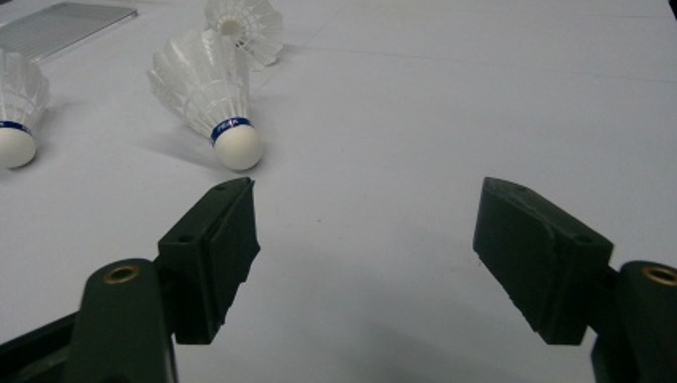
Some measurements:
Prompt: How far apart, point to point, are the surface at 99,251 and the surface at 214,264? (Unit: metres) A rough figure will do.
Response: about 0.13 metres

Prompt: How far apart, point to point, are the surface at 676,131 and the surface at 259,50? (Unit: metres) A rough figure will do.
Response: about 0.29 metres

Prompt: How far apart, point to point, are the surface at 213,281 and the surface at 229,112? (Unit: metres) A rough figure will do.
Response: about 0.14 metres

